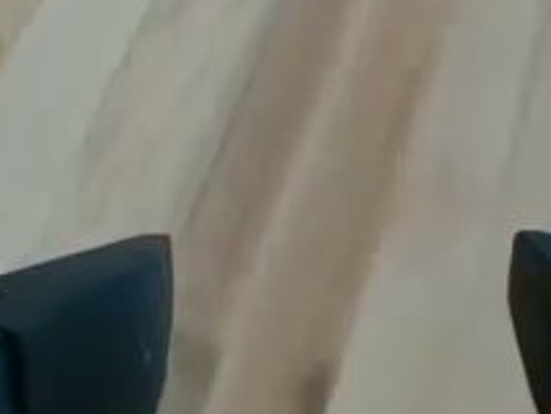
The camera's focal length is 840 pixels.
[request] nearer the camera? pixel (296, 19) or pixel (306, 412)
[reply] Pixel (306, 412).
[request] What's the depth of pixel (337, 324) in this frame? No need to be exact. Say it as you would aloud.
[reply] Three hundred thirty-eight millimetres.
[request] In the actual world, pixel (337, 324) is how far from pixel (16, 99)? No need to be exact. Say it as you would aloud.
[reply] One hundred sixty millimetres.
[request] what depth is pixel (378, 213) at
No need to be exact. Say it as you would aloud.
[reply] Three hundred fifty-eight millimetres.
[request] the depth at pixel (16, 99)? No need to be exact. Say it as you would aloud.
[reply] Three hundred forty-four millimetres.
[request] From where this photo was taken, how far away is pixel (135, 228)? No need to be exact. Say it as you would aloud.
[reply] Three hundred thirty-five millimetres.
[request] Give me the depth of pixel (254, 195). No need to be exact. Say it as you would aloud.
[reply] Three hundred fifty millimetres.
